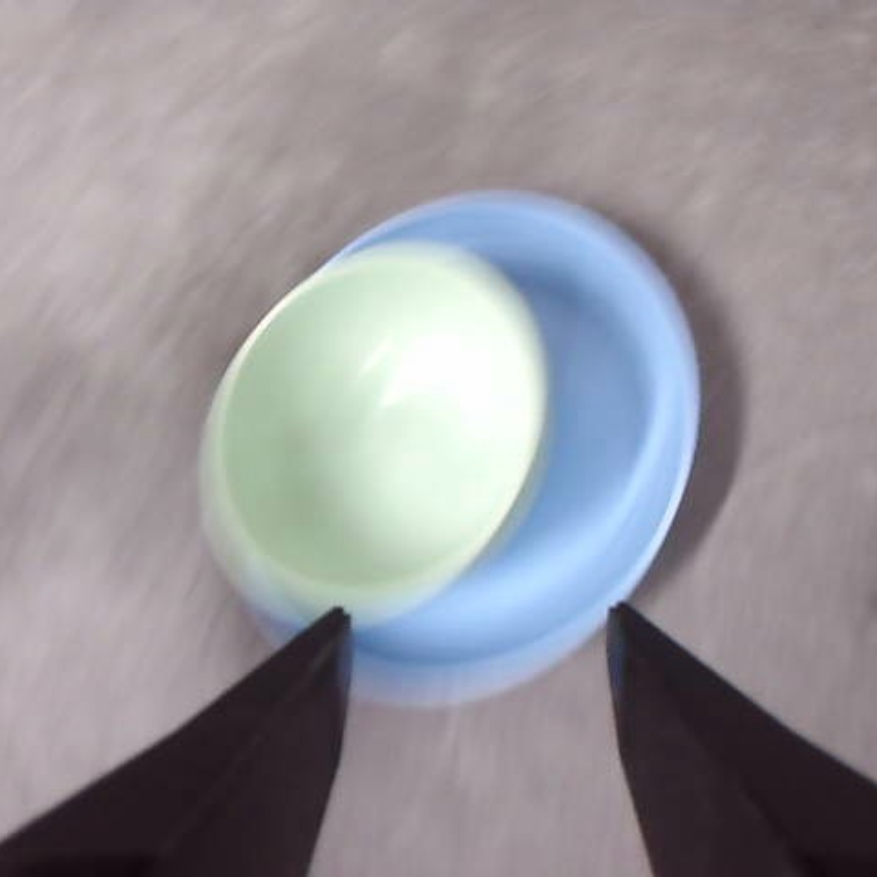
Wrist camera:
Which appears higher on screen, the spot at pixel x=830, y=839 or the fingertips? the fingertips
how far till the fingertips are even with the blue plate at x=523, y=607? 15.4 cm
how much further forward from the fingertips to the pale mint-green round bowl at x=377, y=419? 22.3 cm
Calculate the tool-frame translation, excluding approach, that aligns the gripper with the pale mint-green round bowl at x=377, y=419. left: 4.2 cm; down: 4.7 cm
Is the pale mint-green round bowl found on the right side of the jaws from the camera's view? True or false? false
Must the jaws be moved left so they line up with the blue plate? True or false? false
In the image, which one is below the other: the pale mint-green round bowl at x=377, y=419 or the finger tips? the finger tips
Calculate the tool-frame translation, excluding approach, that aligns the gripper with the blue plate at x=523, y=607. right: 1.7 cm; down: 9.6 cm
